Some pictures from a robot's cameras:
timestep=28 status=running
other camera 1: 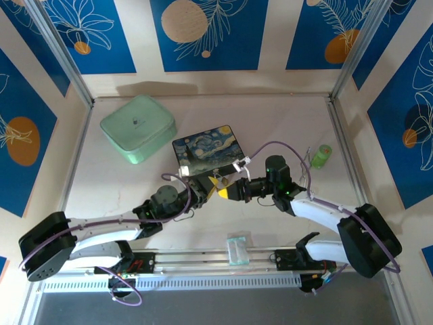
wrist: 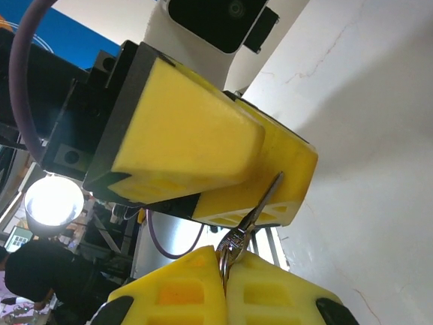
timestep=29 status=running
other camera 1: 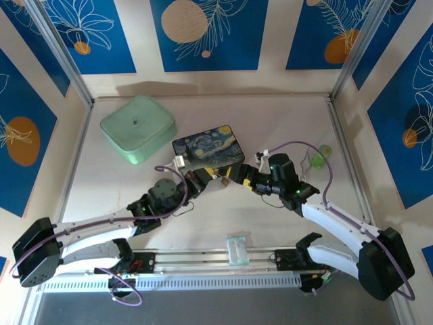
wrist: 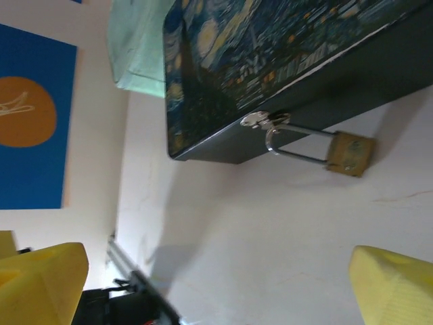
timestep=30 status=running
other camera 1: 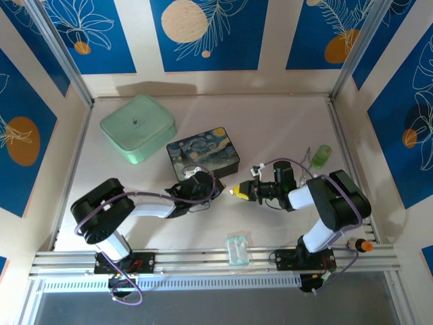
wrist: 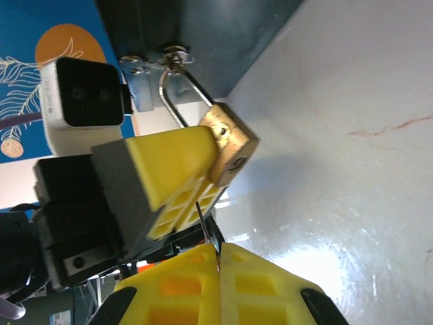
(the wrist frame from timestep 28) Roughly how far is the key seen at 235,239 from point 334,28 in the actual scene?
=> About 18.0 inches.
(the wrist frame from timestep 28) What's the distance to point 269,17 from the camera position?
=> 5.9 inches or so.
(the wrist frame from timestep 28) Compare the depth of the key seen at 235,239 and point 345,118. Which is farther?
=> Point 345,118.
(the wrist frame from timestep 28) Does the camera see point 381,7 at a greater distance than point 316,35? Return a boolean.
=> false
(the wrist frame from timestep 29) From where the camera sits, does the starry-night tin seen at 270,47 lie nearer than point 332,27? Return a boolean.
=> false
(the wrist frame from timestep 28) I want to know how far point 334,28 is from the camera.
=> Looks like 17.5 inches.
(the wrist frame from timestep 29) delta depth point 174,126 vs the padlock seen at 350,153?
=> 3.2 inches more distance.
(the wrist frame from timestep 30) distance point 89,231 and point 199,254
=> Close to 3.4 inches.
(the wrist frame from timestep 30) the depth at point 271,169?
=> 7.3 inches, roughly.
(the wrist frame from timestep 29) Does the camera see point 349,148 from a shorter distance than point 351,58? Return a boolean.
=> false
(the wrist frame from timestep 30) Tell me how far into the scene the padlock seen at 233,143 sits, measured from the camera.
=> Depth: 4.3 inches.
